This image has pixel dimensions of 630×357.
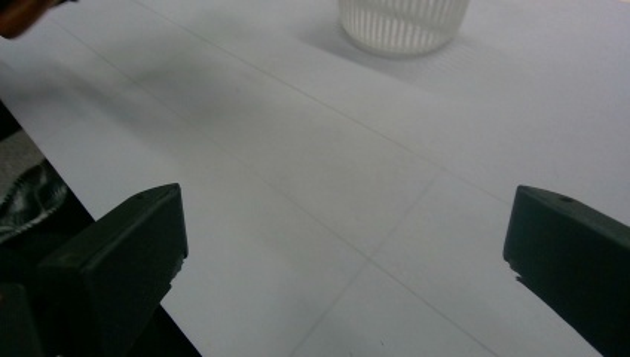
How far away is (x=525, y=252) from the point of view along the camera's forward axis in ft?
0.282

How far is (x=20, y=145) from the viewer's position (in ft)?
0.981

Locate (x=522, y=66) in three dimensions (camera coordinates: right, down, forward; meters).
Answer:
(0.193, -0.104, 0.298)

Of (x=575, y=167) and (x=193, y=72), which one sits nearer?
(x=575, y=167)

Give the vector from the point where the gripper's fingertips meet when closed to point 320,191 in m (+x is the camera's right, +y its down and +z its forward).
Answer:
(-0.005, 0.003, 0.131)

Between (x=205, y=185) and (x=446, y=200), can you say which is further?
(x=205, y=185)

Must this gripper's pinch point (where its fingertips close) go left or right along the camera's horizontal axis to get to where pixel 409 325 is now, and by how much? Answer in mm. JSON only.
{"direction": "right", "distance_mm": 46}

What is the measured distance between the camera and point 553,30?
0.323 m

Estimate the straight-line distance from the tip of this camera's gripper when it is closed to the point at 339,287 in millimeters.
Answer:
110

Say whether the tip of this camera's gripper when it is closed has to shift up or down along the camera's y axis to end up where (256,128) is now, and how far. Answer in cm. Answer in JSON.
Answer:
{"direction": "up", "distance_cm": 5.0}

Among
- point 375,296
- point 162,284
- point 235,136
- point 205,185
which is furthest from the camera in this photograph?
point 235,136

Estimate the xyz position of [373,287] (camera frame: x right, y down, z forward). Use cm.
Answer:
(3.7, 6.8, 20.1)

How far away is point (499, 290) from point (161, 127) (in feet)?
0.975

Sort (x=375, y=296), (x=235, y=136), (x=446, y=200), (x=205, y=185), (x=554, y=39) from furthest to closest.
(x=554, y=39) → (x=235, y=136) → (x=205, y=185) → (x=446, y=200) → (x=375, y=296)

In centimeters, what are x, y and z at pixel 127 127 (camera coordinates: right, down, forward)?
(-17.6, -4.8, 30.2)

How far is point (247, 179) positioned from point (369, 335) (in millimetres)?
142

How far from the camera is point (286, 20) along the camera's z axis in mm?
380

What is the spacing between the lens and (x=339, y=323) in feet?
0.628

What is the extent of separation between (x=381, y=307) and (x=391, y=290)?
1.2 centimetres

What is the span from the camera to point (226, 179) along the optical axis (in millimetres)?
257

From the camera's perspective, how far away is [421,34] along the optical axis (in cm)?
30.1

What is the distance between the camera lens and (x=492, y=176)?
0.236 meters

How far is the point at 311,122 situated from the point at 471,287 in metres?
0.175

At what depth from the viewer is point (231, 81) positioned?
325 mm

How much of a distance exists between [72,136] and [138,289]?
1.015 ft

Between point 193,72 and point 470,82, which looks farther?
point 193,72

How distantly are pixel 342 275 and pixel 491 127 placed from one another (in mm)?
172
